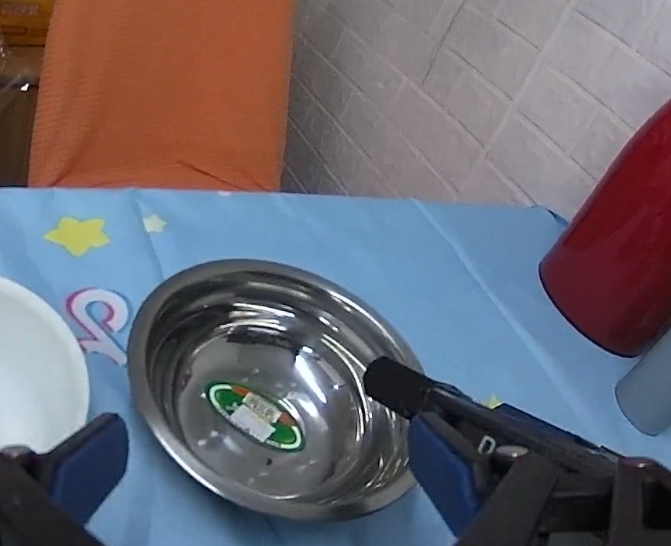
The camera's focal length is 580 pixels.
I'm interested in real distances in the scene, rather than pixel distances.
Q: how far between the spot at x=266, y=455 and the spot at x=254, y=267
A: approx. 9.4 cm
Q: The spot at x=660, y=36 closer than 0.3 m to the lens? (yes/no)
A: no
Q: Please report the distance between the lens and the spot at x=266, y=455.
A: approx. 26.0 cm
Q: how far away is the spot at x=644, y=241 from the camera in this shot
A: approx. 43.5 cm
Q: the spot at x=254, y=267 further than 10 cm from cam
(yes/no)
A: yes
